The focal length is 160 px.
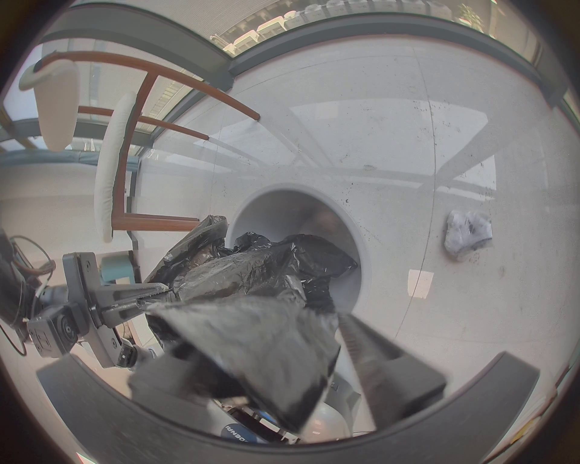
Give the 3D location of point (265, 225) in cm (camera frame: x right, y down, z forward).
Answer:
(-4.6, -1.4, 30.4)

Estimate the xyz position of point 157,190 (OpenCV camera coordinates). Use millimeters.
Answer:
(-1184, -379, 1129)

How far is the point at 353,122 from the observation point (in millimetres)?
357

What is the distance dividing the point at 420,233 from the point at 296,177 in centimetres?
36.4

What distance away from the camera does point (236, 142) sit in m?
0.577

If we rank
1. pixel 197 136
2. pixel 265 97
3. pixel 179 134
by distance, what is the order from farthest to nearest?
pixel 179 134 > pixel 197 136 > pixel 265 97

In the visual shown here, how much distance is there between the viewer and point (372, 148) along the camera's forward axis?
34.3 cm

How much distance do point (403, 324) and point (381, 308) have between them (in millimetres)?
80

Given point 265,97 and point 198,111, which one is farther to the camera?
point 198,111

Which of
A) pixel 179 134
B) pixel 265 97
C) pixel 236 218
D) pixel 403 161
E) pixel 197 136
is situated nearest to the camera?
pixel 236 218

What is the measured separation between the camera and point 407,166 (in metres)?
0.305

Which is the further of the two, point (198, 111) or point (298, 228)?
point (198, 111)

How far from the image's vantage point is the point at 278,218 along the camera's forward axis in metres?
0.318

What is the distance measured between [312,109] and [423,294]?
60.7cm

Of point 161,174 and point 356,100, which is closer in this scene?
point 356,100

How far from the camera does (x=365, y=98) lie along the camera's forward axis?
32.9 centimetres

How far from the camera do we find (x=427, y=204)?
11.41 inches

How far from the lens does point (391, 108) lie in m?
0.301

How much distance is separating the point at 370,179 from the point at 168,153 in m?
1.419

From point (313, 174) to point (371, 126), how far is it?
206 mm

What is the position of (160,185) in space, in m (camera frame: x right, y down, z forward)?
(-1.088, -0.401, 1.074)

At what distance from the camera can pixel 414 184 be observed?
301mm

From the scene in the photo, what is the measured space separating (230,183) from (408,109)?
2.136ft
